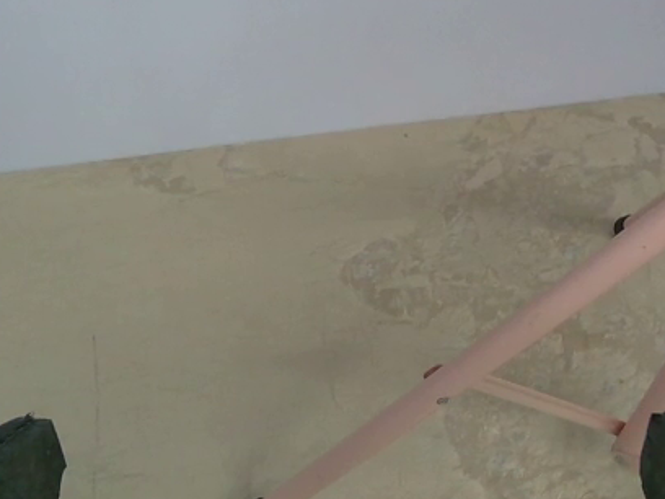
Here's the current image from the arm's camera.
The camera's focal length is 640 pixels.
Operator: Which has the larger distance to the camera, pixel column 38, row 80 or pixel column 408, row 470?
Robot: pixel column 38, row 80
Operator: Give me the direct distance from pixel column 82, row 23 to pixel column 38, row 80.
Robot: approximately 0.063 metres
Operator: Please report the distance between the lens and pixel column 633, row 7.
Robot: approximately 0.562 metres
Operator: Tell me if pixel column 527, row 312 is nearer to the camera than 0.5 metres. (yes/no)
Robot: yes
